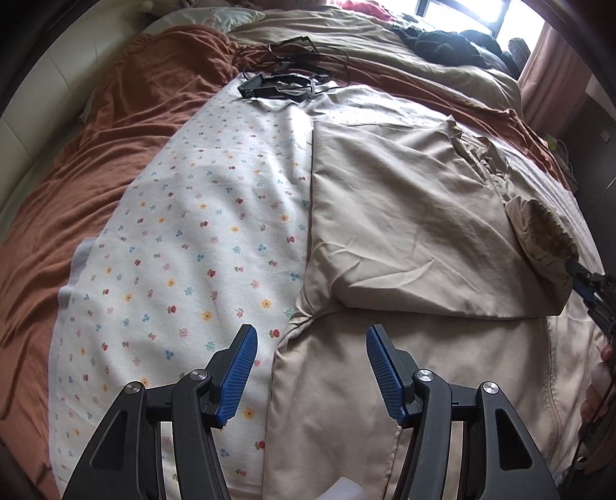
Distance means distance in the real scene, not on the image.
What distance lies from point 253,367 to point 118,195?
0.842 feet

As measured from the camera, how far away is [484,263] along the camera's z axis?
0.204 meters

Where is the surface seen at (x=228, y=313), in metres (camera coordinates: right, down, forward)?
(-0.058, 0.034, 0.161)

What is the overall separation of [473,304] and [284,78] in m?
0.494

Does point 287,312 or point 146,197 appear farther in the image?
point 146,197

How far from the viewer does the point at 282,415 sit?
0.120 metres

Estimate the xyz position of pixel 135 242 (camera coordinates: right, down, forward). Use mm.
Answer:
(-167, -22, 182)

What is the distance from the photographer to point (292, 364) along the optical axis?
13.8 centimetres

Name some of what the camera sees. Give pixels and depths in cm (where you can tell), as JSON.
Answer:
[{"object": "bed", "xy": [96, 173]}, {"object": "flowery sheet", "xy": [184, 239], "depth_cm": 18.8}, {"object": "sleeve", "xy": [404, 230], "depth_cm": 21.7}]

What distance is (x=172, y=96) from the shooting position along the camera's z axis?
0.324 m

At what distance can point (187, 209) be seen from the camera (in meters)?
0.204

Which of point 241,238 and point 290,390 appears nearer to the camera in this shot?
point 290,390

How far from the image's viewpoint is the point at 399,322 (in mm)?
169

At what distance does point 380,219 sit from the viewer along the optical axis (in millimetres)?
219

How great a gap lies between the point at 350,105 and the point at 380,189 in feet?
0.808

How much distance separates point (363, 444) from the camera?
0.120m

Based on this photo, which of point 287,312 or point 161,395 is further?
point 287,312

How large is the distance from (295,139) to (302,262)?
7.03 inches
